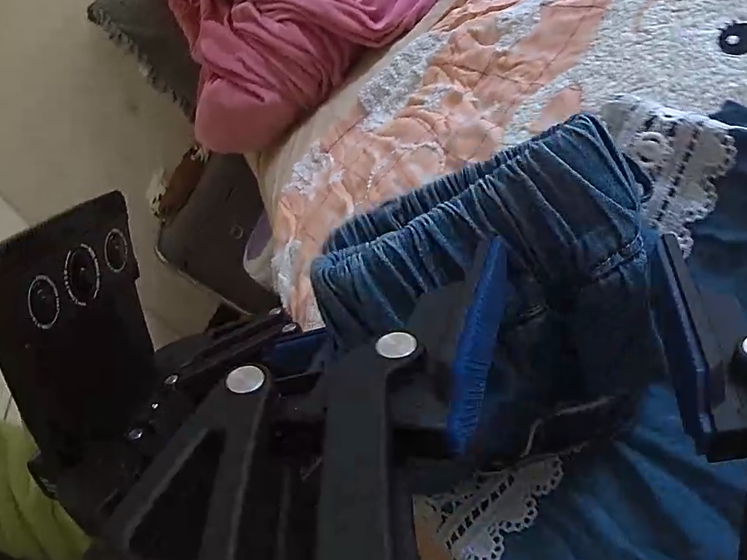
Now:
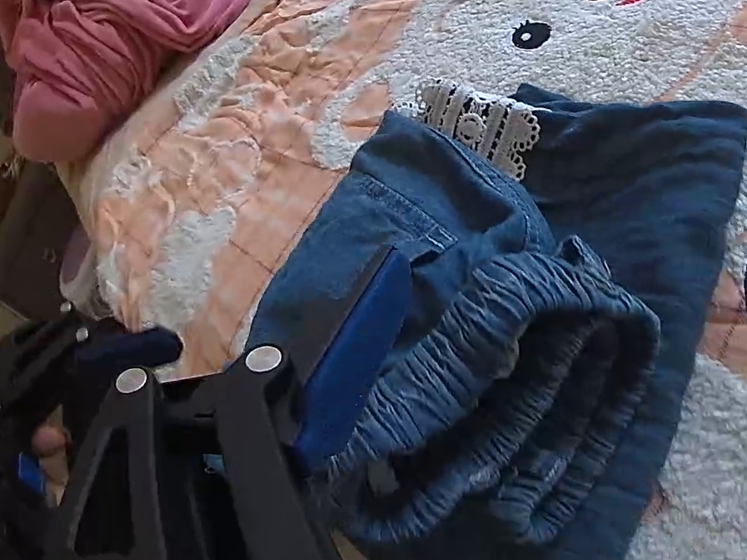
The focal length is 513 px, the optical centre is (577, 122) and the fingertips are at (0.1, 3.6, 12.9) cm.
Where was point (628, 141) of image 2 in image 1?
out of view
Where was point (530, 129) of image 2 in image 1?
[724, 152]
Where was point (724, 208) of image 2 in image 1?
out of view
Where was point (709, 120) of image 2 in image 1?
out of view
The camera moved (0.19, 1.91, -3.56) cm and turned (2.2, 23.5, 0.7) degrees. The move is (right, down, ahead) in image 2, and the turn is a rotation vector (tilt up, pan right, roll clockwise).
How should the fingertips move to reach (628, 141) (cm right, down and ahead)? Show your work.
Same point in image 1: out of view, so can't triangulate
Depth by eye ≈ 20.7 cm
Right of the camera = (x − centre x) × depth / focal length = (628 − 577) × 20.7 / 513 = 2.1 cm
Down from the camera = (y − centre y) × depth / focal length = (141 − 122) × 20.7 / 513 = 0.8 cm
Offset = (right, down, depth) − fingertips = (2.1, 0.8, 20.7) − (0.1, 3.6, 12.9) = (2.0, -2.8, 7.8) cm
Would closing now pinch that exact spot? no
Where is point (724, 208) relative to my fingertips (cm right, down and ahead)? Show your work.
Same point in image 1: out of view, so can't triangulate
Depth by eye ≈ 18.4 cm
Right of the camera ≈ 5.5 cm
Down from the camera ≈ 3.2 cm
Offset = (right, down, depth) − fingertips = (5.5, 3.2, 18.4) − (0.1, 3.6, 12.9) = (5.4, -0.4, 5.5) cm
Would closing now pinch that exact spot? no
